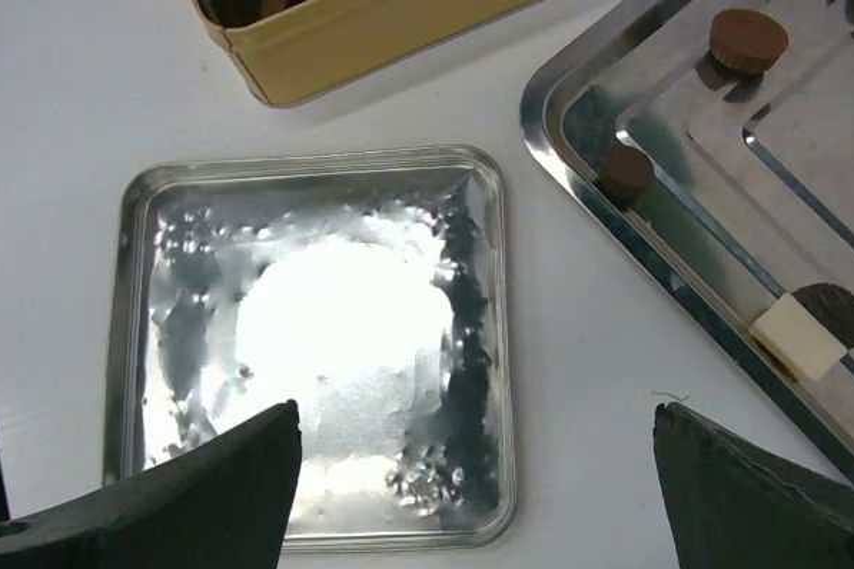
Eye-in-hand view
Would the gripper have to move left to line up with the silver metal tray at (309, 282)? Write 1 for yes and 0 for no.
1

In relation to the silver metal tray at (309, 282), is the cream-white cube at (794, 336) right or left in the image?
right

